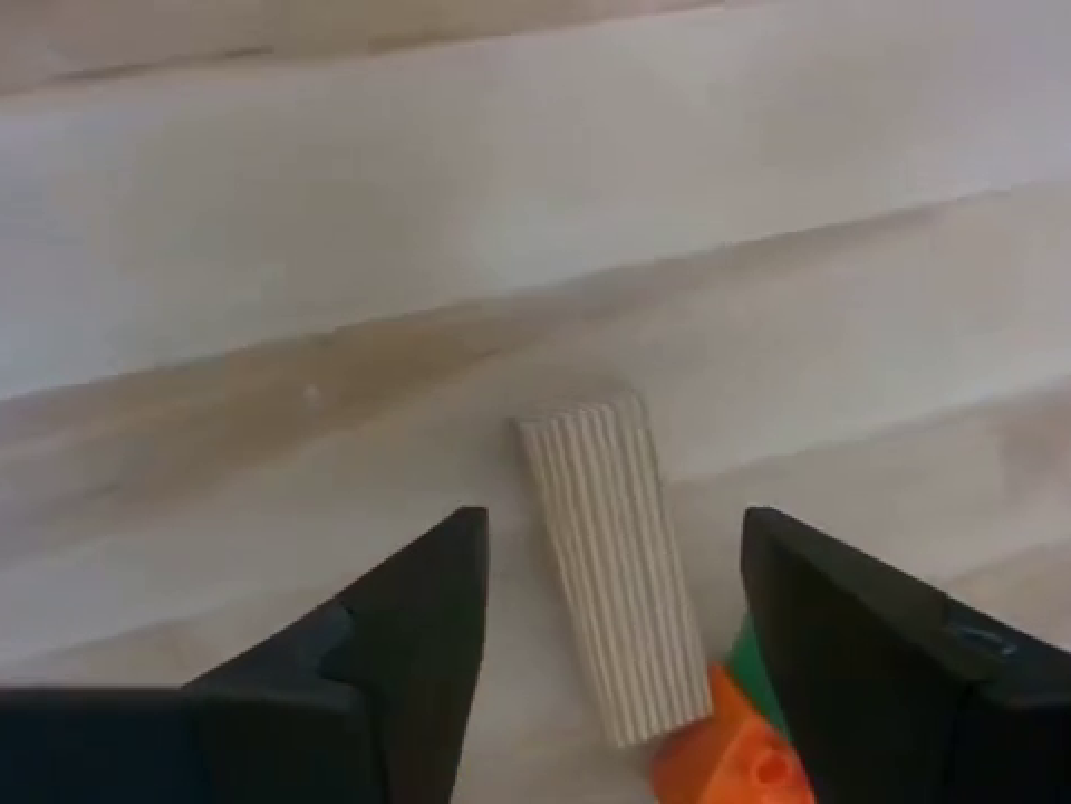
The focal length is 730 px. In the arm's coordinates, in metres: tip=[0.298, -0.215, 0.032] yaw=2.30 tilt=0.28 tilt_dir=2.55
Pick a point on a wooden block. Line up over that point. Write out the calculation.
Wooden block: pixel (610, 563)
Going straight down, the gripper lands at: (567, 470)
Offset right in the picture ≈ 0.008 m
Offset up in the picture ≈ -0.019 m
Picture right, in the arm's axes = (cos(yaw), sin(yaw)) = (cos(2.30), sin(2.30)) = (-0.666, 0.746)
Picture up, in the arm's axes = (-sin(yaw), cos(yaw)) = (-0.746, -0.666)
Move = offset right × picture right + offset up × picture up = 0.008 × (-0.666, 0.746) + (-0.019) × (-0.746, -0.666) = (0.009, 0.019) m
Goal = tip + move = (0.298, -0.215) + (0.009, 0.019) = (0.307, -0.196) m
Length of the move = √(0.009² + 0.019²) = 0.021 m
Lined up before moving (within 0.02 m)? 0.021 ≥ 0.02, so no
